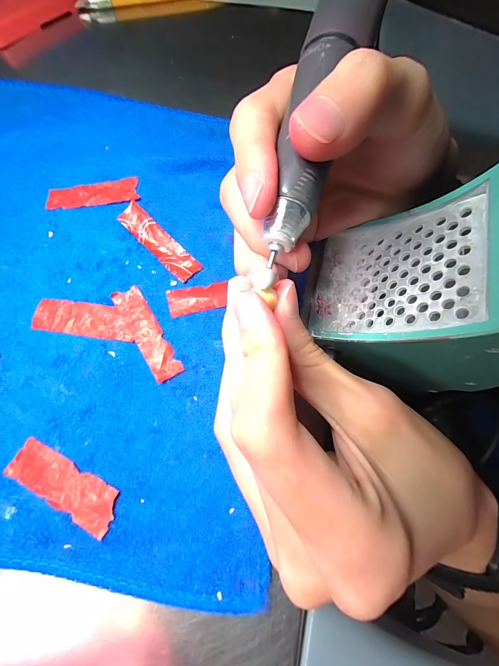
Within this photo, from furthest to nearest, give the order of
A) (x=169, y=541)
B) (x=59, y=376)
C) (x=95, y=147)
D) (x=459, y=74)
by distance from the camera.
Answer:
(x=459, y=74) → (x=95, y=147) → (x=59, y=376) → (x=169, y=541)

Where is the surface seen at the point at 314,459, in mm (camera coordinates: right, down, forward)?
(17, 34, 76)

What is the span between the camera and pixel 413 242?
14.6 centimetres

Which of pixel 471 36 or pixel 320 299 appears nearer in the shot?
pixel 320 299

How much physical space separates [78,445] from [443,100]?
39.4cm

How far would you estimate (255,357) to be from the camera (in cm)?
8.7

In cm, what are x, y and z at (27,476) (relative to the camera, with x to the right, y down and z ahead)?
(-10.8, 7.0, 13.9)

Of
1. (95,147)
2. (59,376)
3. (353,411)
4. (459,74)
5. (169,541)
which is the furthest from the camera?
(459,74)

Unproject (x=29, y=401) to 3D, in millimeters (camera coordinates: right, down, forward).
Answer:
(-116, 36, 151)

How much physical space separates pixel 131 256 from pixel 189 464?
0.125 metres

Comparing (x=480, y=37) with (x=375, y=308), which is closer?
(x=375, y=308)

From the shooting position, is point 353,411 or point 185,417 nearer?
point 353,411

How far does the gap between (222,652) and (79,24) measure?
0.455 meters

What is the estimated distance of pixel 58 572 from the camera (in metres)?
0.128

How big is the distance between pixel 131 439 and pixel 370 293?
0.482 feet

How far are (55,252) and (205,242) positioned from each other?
92mm

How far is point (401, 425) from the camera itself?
4.12 inches

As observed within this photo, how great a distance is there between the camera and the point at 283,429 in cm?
7.5

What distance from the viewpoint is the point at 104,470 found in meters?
0.142

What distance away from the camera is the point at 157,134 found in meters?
0.203

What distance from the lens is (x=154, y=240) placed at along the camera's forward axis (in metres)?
0.175

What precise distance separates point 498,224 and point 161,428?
0.174m

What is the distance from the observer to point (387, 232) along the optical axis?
0.160 meters
